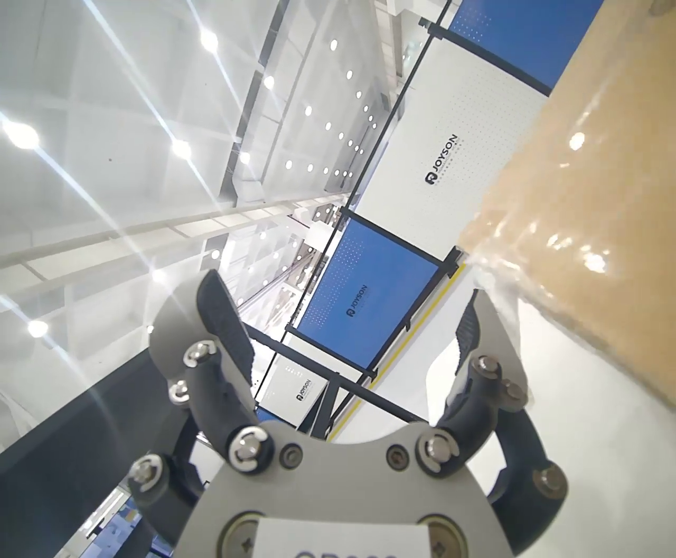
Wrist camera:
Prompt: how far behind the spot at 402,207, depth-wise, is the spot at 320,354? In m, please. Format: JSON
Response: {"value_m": 0.71}

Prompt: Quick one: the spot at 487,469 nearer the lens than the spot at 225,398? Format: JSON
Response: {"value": false}

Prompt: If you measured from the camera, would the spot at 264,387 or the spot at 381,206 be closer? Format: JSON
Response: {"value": "spot at 381,206"}

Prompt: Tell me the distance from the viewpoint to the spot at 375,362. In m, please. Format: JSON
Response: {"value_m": 2.79}

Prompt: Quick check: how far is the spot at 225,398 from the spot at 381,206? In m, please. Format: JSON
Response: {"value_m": 2.29}

